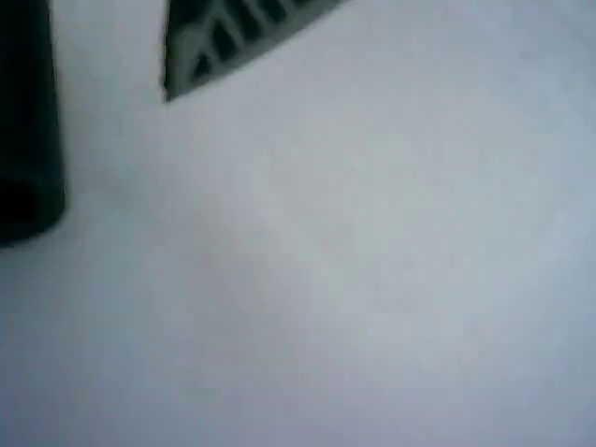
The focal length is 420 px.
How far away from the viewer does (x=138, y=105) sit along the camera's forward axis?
0.455 ft

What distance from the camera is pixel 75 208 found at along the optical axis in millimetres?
153

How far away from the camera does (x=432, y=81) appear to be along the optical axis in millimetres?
137

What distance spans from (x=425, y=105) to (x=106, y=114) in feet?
0.345

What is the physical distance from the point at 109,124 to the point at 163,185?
0.026m

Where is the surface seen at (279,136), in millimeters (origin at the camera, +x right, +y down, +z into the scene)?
(-6, -29, 144)

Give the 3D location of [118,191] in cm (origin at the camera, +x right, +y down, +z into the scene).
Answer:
(-6.4, -1.2, 15.1)

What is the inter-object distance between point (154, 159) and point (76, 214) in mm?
37

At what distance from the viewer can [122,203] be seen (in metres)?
0.153

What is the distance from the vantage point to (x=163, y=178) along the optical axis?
14.9 cm

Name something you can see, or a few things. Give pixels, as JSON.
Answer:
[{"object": "black tubular sleeve", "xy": [28, 120]}]

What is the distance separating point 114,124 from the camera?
141 millimetres

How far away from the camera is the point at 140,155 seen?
0.146m

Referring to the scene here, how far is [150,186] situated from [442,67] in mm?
106

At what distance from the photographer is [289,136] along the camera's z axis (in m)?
0.144
